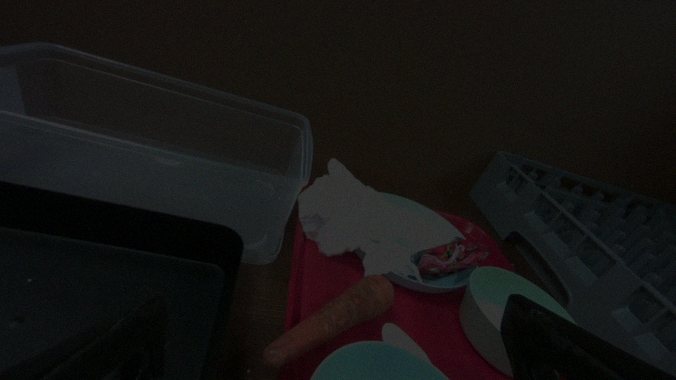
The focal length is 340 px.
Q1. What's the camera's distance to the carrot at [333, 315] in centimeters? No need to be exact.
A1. About 27 centimetres

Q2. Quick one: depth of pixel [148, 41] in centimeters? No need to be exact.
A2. About 51 centimetres

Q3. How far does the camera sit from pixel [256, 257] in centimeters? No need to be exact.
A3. About 34 centimetres

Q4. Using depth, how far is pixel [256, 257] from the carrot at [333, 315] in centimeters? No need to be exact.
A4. About 11 centimetres

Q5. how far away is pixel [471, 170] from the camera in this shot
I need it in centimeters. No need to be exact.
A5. About 69 centimetres

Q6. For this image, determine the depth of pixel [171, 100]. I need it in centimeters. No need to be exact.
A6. About 42 centimetres

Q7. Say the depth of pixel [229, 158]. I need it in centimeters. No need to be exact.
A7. About 47 centimetres

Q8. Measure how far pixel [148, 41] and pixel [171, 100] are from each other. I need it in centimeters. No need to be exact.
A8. About 16 centimetres

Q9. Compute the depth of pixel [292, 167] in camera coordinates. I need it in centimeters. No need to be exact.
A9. About 42 centimetres

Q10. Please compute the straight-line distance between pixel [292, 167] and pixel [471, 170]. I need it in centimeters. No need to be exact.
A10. About 42 centimetres

